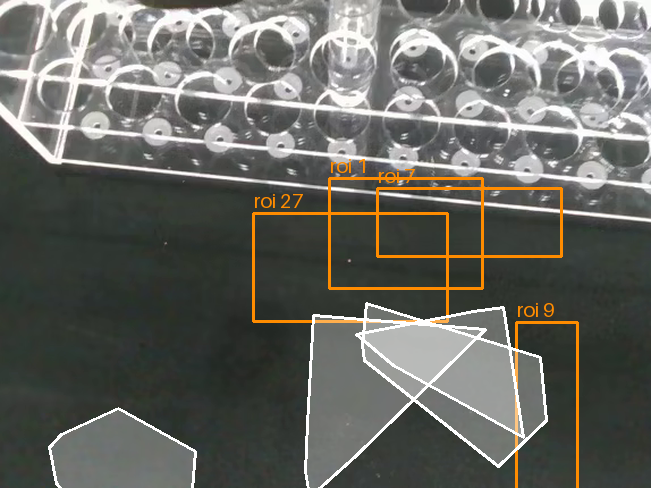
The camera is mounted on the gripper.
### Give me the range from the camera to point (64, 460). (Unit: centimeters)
24.3

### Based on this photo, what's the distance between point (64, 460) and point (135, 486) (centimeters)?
2.7

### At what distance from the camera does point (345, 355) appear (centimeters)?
25.2

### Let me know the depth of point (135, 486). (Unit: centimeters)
24.1

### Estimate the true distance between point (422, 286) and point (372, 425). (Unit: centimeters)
5.4

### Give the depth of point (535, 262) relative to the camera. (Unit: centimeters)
26.1

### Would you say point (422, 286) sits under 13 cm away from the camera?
No

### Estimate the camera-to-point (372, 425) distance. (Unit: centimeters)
24.5

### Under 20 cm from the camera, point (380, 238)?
No

